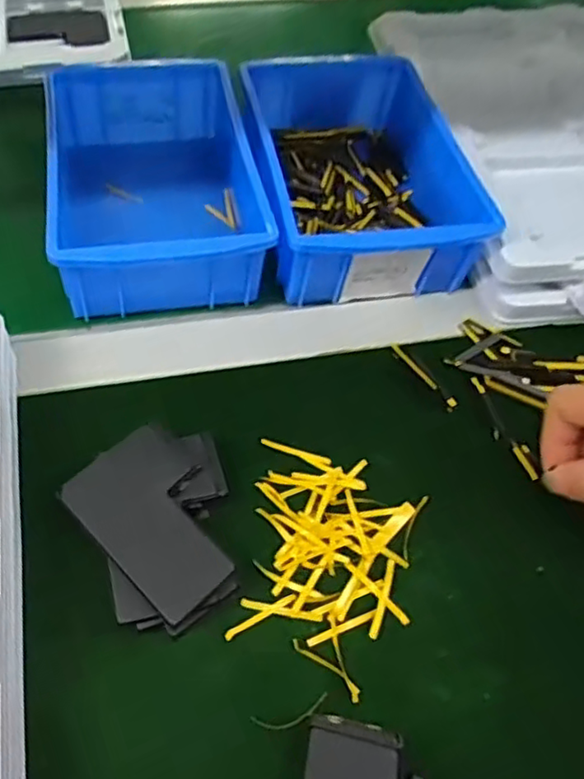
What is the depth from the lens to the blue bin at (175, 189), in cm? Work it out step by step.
Edge pixels: (161, 60), (161, 311)
Physical size across the line of sight ≈ 17.7 cm
Size in the image = 311 − 60 = 251 px
Focal length ≈ 630 px
Distance = focal length × physical size / size in the image = 630 × 17.7 / 251 = 44.4 cm
